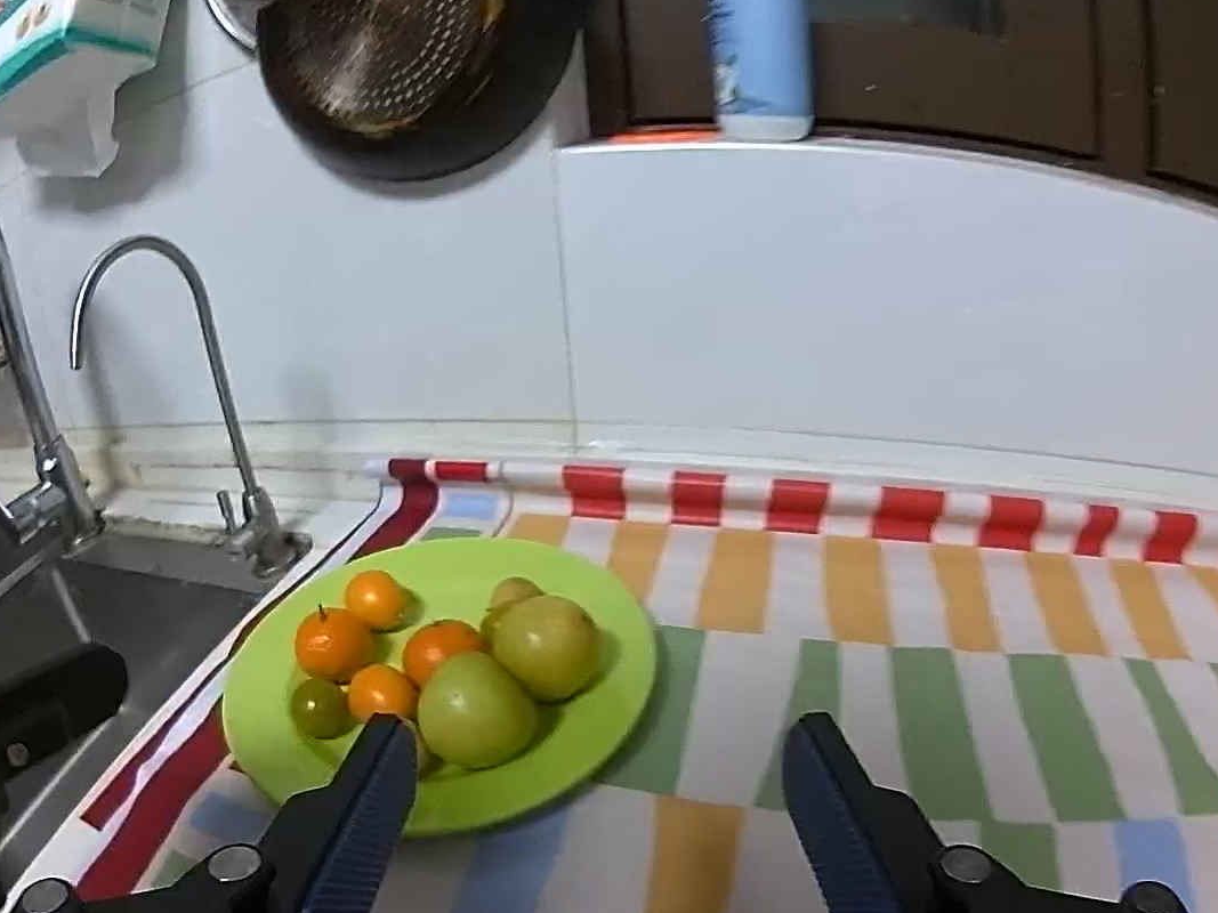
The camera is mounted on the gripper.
Input: To pick up the green fruit at (477, 719), how wide is it across? Reply in plain English.
Output: That'd be about 4.7 centimetres.
Input: Which is farther away in this picture, the green fruit at (477, 719) or the lime green plate? Reply in plain English.
Output: The lime green plate is the farther one.
Input: Find the distance between the lime green plate at (452, 575) and the green fruit at (477, 719). Reply in plain English.
Output: 15.6 centimetres or so.
